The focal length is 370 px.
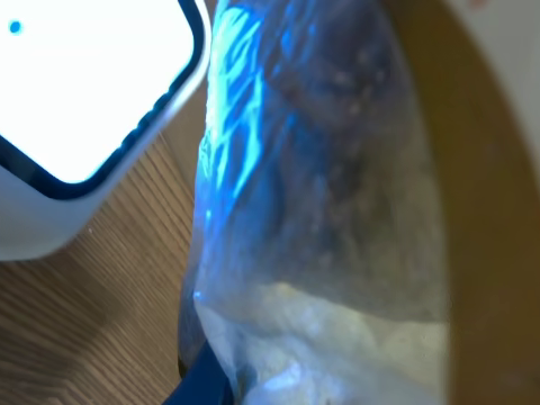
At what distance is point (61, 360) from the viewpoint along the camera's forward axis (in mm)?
190

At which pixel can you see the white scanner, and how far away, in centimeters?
[23, 102], 9.6 centimeters

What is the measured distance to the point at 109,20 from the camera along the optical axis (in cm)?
11.0

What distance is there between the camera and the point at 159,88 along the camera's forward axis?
0.440 feet

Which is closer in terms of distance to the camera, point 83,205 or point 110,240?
point 83,205

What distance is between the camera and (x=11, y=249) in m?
0.113

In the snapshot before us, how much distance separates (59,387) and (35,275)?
0.067 meters

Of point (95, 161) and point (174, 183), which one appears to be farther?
point (174, 183)

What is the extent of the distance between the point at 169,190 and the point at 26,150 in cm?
17.7

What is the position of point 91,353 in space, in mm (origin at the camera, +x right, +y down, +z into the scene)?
(-107, 91, 211)

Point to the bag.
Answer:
[336, 214]

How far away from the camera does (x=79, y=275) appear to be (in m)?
0.200

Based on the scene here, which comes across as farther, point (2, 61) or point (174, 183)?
point (174, 183)

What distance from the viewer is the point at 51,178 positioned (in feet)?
0.357

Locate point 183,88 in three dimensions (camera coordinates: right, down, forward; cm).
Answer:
(-3.5, -4.6, 14.5)

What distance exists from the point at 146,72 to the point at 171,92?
15mm

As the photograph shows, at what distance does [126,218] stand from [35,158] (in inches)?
5.30

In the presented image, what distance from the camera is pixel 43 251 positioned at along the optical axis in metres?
0.118

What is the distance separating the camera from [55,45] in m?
0.099
